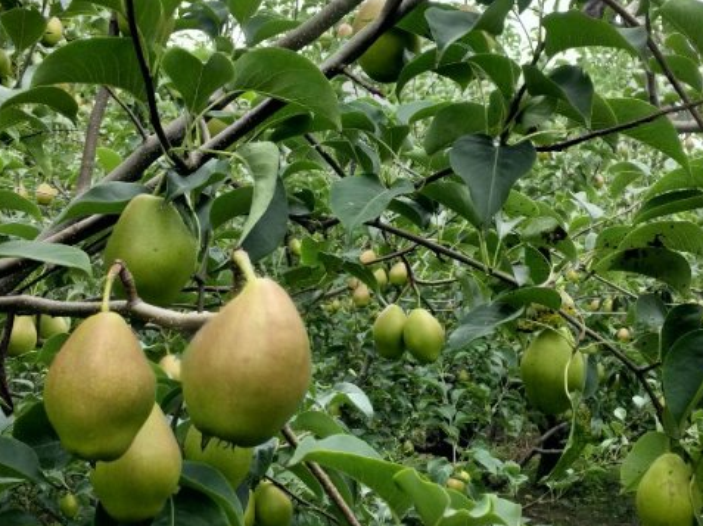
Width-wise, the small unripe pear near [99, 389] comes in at 0.057 m.
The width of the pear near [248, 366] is 0.065 m.
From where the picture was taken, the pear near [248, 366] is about 0.711 m away.
